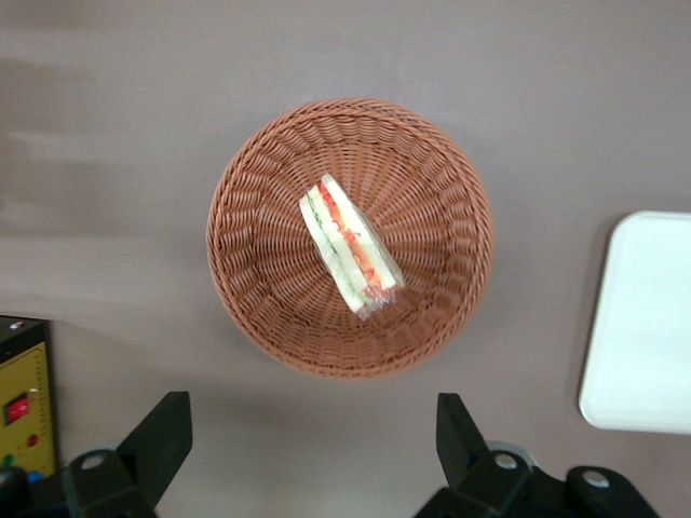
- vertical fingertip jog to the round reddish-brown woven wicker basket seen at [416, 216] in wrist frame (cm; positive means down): -5.5
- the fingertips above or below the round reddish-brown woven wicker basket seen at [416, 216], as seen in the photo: below
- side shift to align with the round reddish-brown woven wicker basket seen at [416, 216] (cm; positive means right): 8.8
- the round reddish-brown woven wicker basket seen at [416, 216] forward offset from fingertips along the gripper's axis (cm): 30.9
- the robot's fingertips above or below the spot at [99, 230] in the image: below
